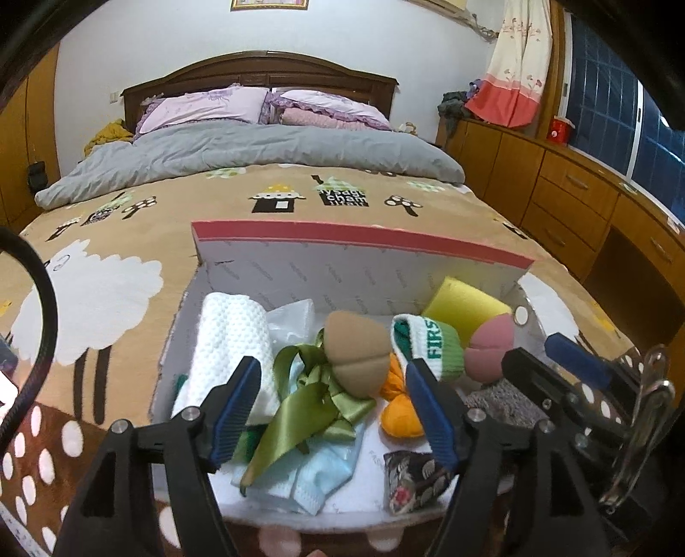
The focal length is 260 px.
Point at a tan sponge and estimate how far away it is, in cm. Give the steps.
Position in the image: (357, 353)
Edges: (350, 395), (360, 315)
Span in the image = √((360 − 350)² + (395 − 315)²) = 81 px
Real span ≈ 4.8 cm
Depth = focal length × real span ÷ span in the image = 260 × 4.8 ÷ 81 = 15.4 cm
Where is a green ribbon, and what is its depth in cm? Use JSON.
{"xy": [308, 402], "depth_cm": 13.0}
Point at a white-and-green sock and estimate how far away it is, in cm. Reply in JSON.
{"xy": [432, 347], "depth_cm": 17.0}
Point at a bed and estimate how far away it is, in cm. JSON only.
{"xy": [107, 274], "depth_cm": 25.9}
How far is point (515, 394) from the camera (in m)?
0.14
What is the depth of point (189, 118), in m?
0.94
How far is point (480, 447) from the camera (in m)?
0.06
